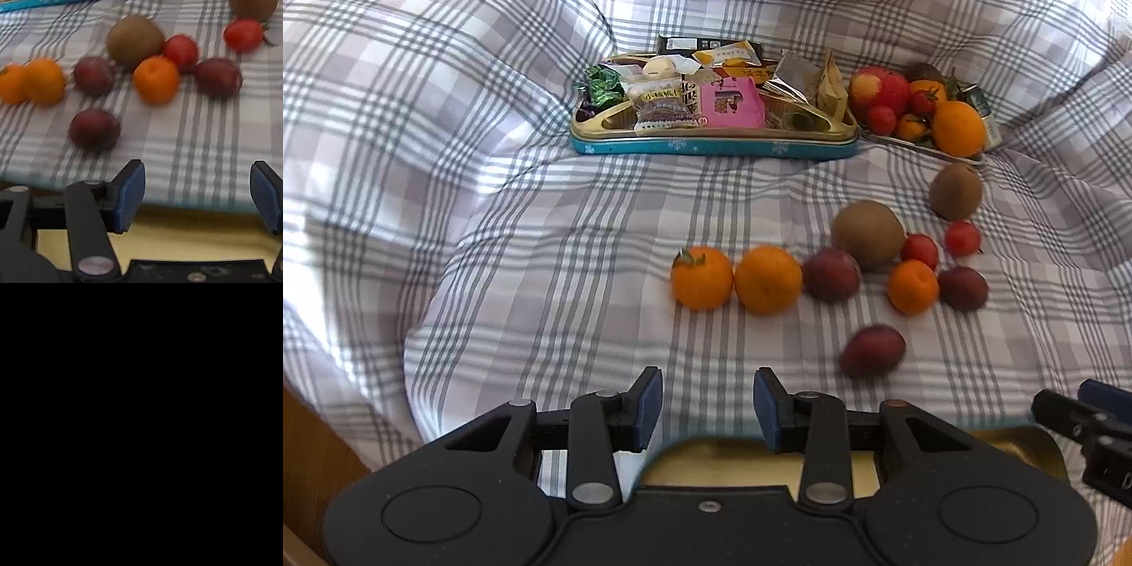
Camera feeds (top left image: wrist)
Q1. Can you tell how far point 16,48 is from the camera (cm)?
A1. It's roughly 40 centimeters from the lens.

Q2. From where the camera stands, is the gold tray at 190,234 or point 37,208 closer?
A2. Point 37,208 is closest.

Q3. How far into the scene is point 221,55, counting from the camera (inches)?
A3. Roughly 12 inches from the viewpoint.

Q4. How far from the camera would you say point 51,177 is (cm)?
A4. Roughly 28 centimeters.

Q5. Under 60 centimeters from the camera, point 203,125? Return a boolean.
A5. true

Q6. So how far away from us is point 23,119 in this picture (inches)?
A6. The depth is 13 inches.

